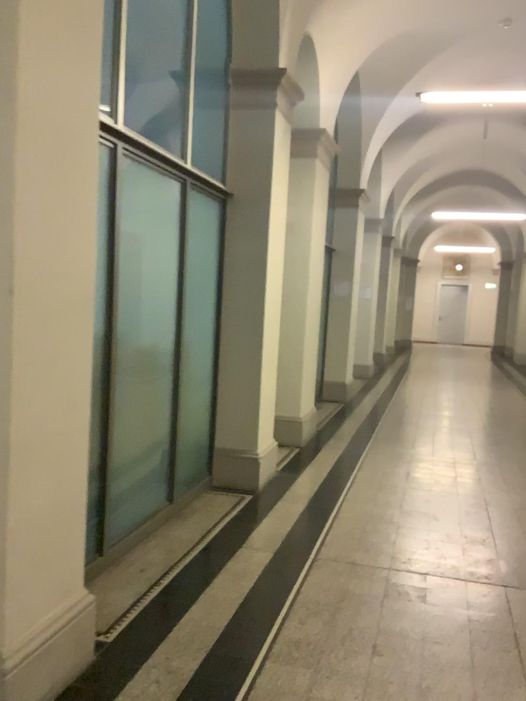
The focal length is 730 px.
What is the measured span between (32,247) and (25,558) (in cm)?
100

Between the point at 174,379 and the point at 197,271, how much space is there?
2.35 feet

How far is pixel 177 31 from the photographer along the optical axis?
422 centimetres

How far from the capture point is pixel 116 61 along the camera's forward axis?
11.3 feet

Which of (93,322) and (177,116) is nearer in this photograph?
(93,322)

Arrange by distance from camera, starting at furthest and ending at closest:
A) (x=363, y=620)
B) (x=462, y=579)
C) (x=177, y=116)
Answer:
(x=177, y=116), (x=462, y=579), (x=363, y=620)

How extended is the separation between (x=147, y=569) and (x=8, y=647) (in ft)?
4.65

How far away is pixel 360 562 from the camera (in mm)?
3945

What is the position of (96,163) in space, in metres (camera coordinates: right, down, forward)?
(-0.75, -0.84, 3.28)

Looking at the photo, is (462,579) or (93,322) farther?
(462,579)

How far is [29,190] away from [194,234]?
93.5 inches

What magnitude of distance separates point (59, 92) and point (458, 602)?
9.34 ft

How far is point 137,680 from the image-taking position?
265 centimetres

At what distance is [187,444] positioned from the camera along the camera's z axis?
4923 millimetres

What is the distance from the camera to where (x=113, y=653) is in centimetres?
284

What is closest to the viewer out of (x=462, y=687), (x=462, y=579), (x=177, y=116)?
(x=462, y=687)

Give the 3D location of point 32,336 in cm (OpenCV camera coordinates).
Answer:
(-73, -5, 229)

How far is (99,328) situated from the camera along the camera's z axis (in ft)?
11.2

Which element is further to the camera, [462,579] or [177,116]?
[177,116]

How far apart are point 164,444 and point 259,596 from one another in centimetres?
134

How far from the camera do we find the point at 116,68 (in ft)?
11.3

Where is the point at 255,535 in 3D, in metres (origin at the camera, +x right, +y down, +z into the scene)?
(-0.04, 1.10, 4.31)

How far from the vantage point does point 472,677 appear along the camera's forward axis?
2798mm
